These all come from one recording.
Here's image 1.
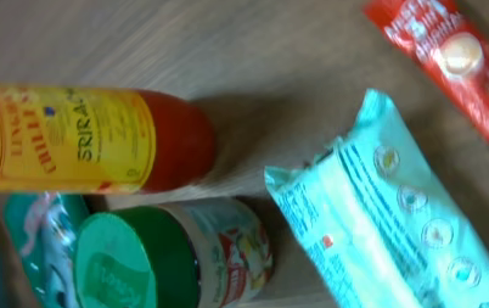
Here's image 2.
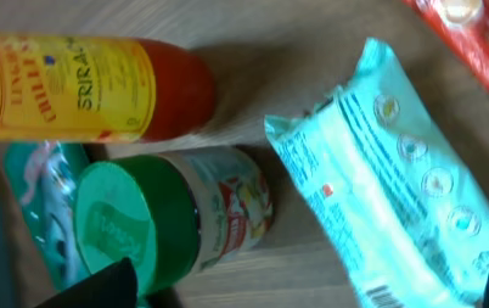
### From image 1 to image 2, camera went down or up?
down

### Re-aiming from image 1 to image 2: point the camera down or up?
down

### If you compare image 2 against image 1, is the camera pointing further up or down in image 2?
down

